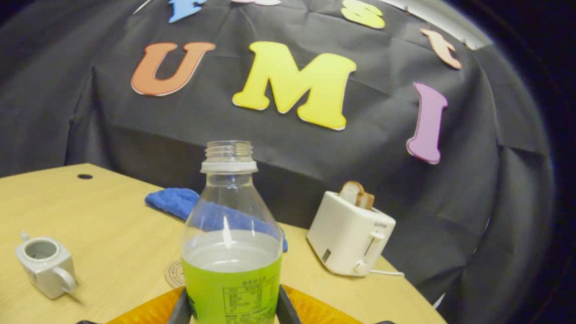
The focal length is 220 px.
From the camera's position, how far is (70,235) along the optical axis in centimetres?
17.6

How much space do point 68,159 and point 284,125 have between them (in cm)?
105.0

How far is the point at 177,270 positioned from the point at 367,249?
36.4 centimetres

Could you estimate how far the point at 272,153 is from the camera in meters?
0.64

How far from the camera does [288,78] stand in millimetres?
651

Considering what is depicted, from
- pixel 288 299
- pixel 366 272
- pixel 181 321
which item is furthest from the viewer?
pixel 366 272

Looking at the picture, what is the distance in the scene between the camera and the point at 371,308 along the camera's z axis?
0.905 feet

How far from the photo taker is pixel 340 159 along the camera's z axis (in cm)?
63.1

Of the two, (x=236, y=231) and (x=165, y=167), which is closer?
(x=236, y=231)

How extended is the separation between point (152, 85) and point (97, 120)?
1.069ft

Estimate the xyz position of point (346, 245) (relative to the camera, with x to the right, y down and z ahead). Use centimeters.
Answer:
(13.0, 18.6, 39.3)

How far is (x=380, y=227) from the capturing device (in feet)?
1.27

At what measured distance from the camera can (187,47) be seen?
66.7 cm

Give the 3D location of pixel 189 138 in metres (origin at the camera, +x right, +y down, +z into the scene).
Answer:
(-0.318, -0.095, 0.637)

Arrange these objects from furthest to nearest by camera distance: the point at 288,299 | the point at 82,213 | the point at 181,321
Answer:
the point at 82,213
the point at 288,299
the point at 181,321

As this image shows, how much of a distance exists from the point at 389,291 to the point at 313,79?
701 mm

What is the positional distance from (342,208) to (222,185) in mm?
386

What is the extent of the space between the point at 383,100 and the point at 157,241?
0.76m

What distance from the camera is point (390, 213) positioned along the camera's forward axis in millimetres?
627

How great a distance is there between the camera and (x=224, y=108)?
25.40 inches

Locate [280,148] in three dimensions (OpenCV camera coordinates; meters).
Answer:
(-0.021, -0.047, 0.636)

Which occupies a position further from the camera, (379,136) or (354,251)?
(379,136)

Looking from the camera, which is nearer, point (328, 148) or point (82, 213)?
point (82, 213)
